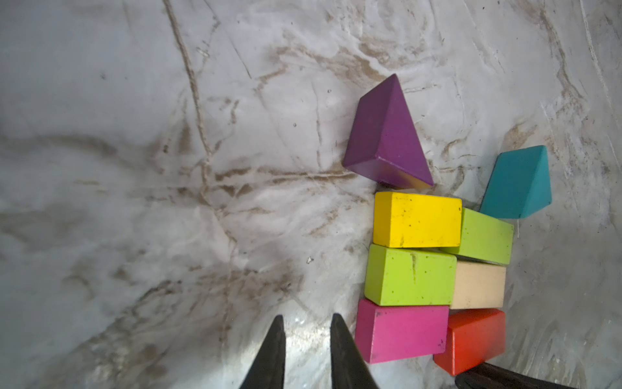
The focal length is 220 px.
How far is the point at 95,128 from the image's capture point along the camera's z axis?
0.279 feet

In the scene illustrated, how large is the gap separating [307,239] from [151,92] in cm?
9.4

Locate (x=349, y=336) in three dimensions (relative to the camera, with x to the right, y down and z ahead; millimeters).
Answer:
(15, 46, 79)

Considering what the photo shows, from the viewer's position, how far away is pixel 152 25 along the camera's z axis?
0.092 metres

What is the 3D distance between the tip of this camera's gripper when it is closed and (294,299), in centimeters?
2.3

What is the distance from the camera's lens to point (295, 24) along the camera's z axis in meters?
0.116

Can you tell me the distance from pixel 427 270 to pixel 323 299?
6.6 cm

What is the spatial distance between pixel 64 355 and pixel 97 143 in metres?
0.076

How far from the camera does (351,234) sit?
130 millimetres

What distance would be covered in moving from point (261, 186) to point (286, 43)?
7.1 cm

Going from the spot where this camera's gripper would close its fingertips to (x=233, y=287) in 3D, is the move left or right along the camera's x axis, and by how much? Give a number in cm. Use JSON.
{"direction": "left", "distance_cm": 3.6}

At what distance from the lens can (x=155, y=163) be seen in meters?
0.093

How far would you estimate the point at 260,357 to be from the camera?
0.071m

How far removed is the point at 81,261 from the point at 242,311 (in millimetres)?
66

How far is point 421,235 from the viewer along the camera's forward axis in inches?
5.16

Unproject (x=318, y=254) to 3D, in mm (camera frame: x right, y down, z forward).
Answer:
(6, 28, 122)

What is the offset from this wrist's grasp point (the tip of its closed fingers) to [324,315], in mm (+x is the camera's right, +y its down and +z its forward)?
(9, 10, 28)

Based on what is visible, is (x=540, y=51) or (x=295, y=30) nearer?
(x=295, y=30)

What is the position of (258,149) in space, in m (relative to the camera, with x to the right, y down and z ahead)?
(-0.025, -0.024, 0.109)

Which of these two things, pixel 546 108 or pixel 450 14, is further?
pixel 546 108

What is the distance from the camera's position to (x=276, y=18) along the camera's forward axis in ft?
0.367

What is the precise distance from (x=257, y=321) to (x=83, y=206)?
0.280 ft

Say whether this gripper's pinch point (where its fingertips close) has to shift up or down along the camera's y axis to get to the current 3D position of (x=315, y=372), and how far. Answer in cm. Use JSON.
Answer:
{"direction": "down", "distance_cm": 3.9}

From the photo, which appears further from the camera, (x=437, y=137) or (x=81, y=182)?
(x=437, y=137)

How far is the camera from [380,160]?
0.103 meters

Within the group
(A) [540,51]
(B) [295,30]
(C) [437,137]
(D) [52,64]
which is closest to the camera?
(D) [52,64]

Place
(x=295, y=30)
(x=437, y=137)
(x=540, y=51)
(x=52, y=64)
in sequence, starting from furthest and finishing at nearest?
(x=540, y=51)
(x=437, y=137)
(x=295, y=30)
(x=52, y=64)
